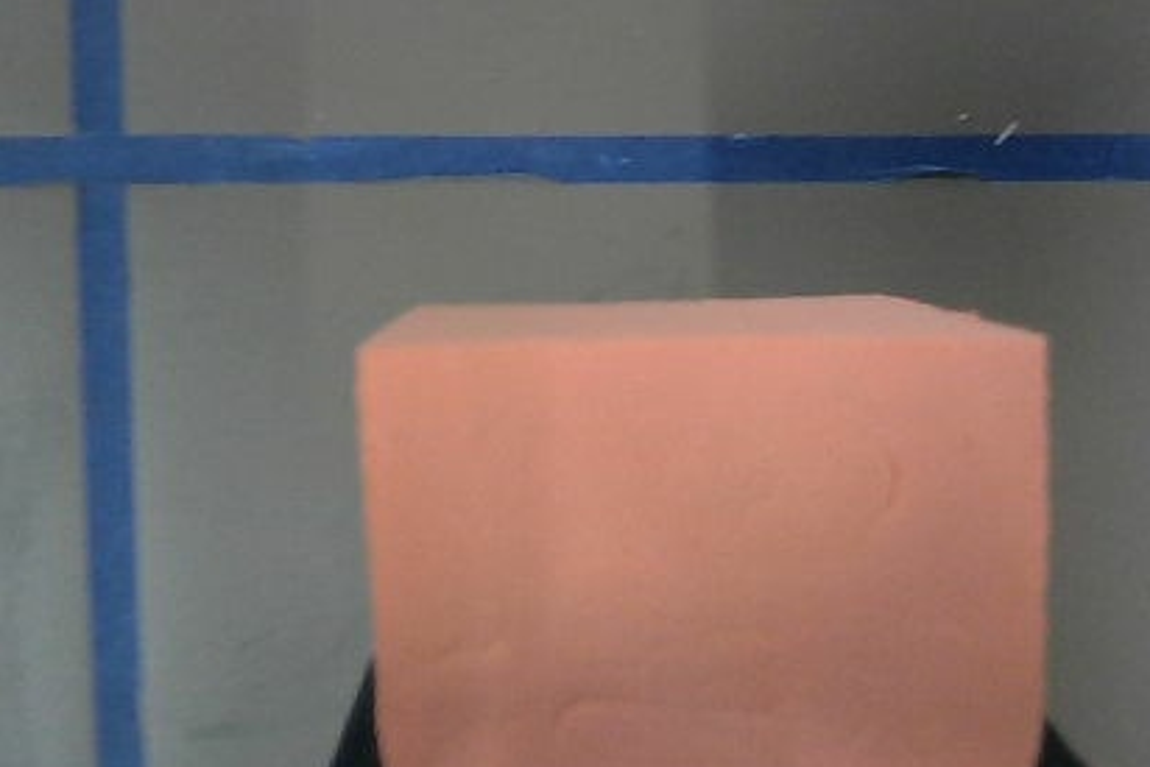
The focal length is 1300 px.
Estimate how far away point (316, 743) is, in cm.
27.0
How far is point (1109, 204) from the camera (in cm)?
27.6
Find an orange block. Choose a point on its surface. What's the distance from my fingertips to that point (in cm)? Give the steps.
Where the fingertips would meet: pixel (680, 710), depth ≈ 16.0 cm
Orange block: pixel (710, 553), depth ≈ 11.9 cm
Forward = object depth − fingertip depth = 11.9 − 16.0 = -4.1 cm
Right of the fingertips ≈ 0.0 cm
Down from the fingertips ≈ -2.9 cm
Total distance = √(forward² + right² + down²) = √((-4.1)² + 0.0² + (-2.9)²) = 5.0 cm
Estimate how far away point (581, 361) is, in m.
0.12
